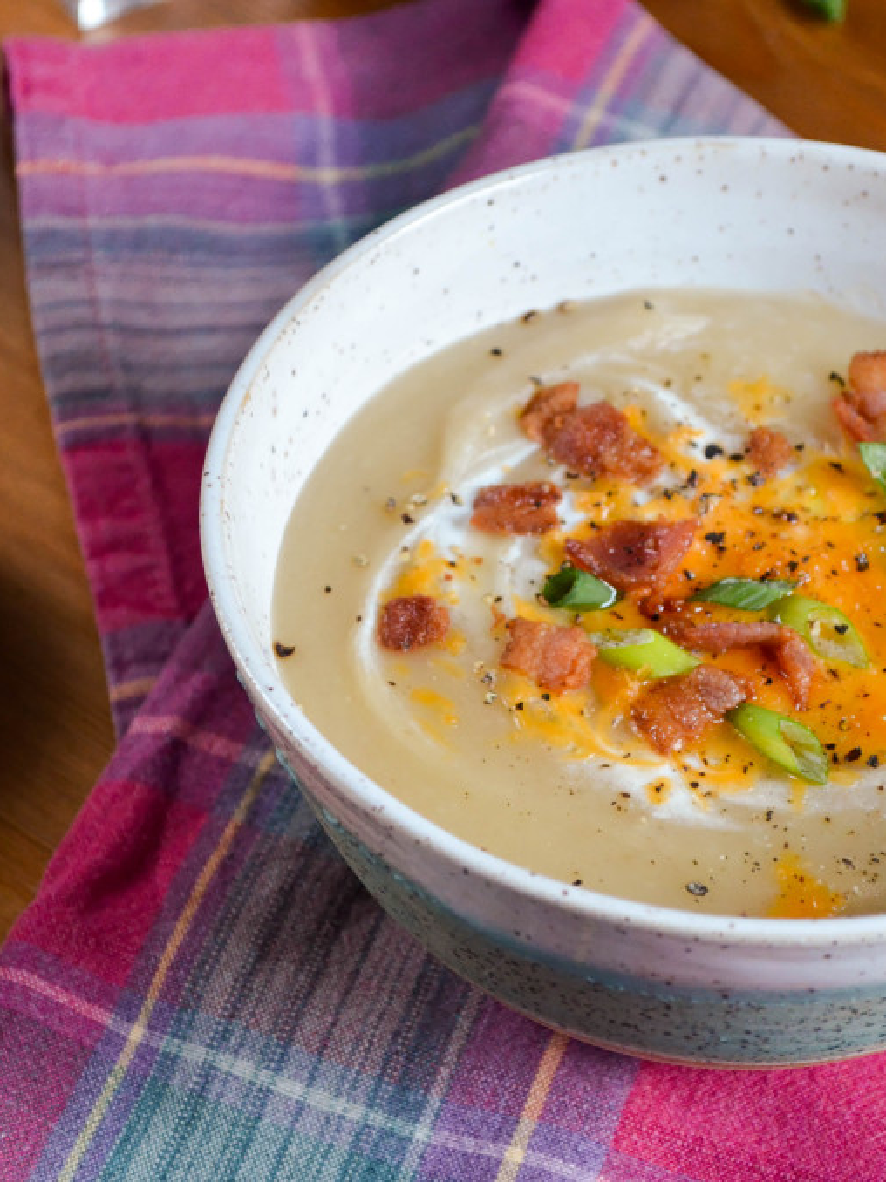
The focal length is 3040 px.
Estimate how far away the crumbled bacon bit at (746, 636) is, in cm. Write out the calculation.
Endpoints: (664, 614), (809, 694)
True size ~ 2.7 cm
Apparent size = sqrt((809 - 664)**2 + (694 - 614)**2) = 166 px
Depth = focal length * true size / apparent size = 3040 * 2.7 / 166 = 49.4 cm
